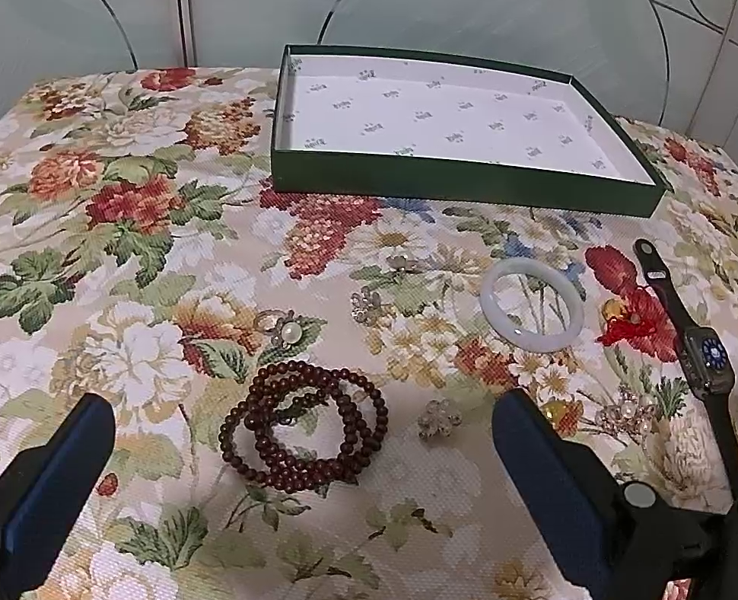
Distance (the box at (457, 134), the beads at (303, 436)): 11.8 in.
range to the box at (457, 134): 15.4 in.
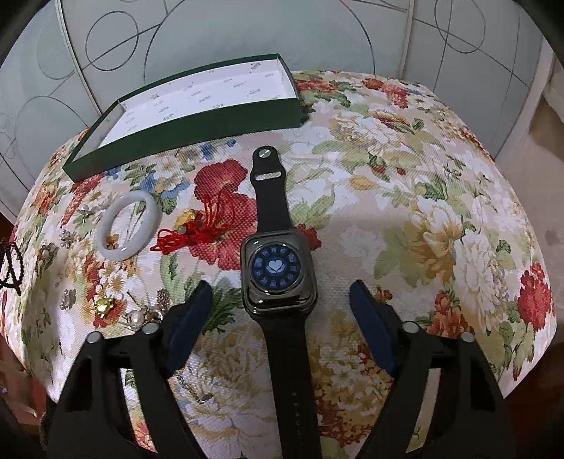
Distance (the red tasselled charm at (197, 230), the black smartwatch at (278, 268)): 2.5 in.
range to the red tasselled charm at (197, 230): 5.4 in.
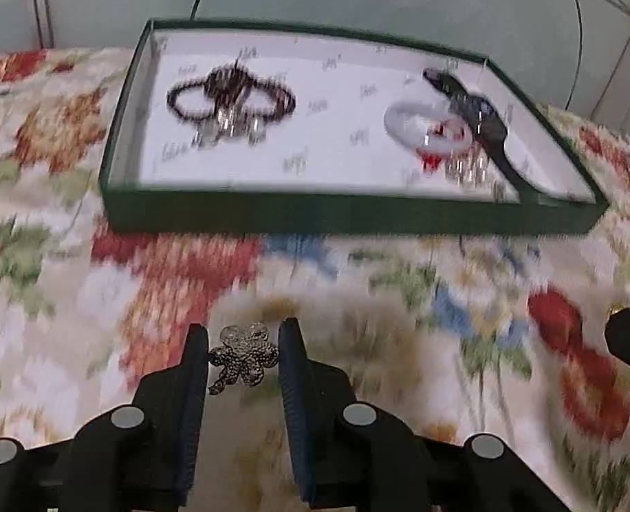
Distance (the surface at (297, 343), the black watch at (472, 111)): 10.9 in.
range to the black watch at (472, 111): 12.2 in.
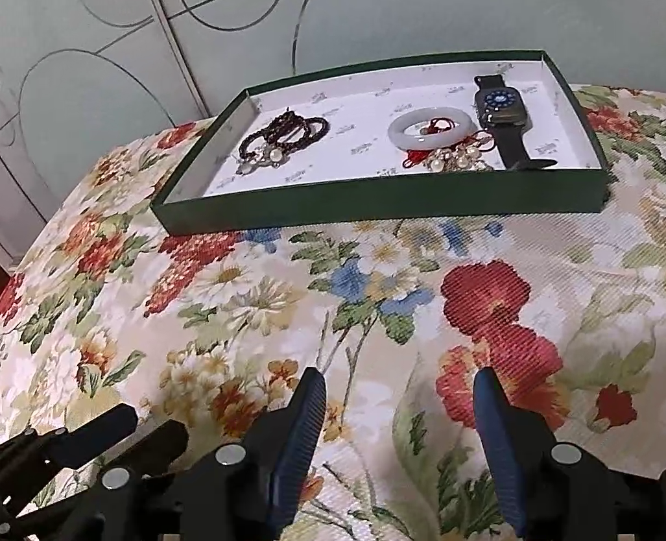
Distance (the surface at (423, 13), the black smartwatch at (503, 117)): 7.1 in.
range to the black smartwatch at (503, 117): 10.7 in.
